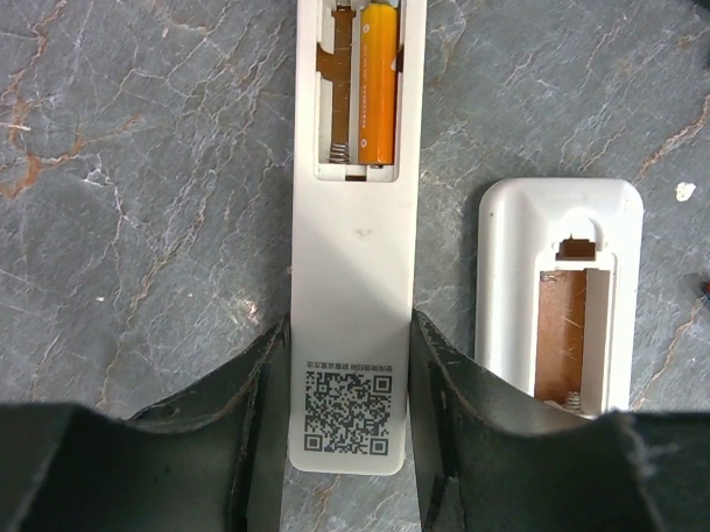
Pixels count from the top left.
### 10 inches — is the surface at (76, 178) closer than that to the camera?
Yes

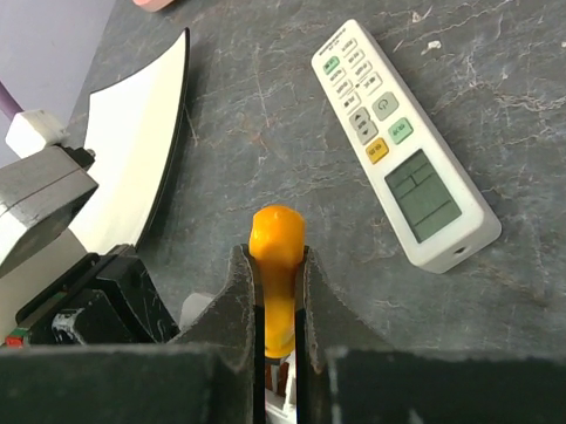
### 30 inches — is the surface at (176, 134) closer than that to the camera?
Yes

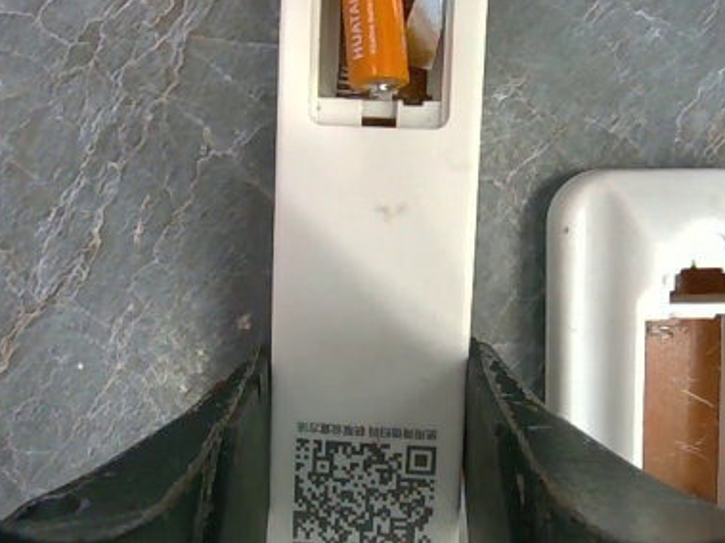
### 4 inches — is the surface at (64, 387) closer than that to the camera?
No

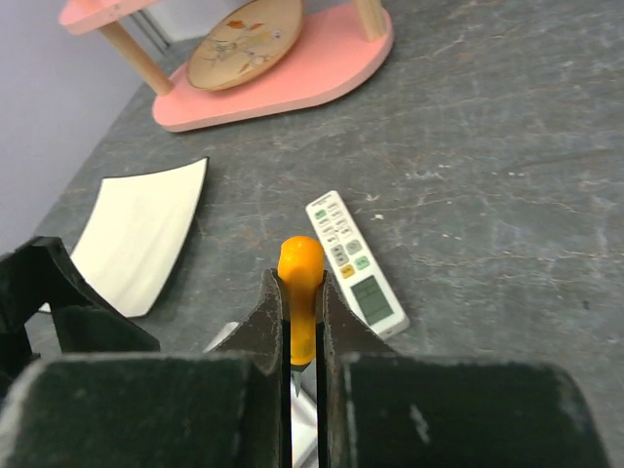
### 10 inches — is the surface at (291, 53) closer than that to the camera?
No

